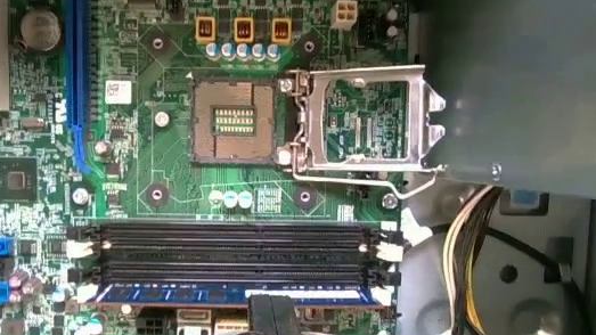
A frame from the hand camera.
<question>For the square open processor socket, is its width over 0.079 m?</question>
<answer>no</answer>
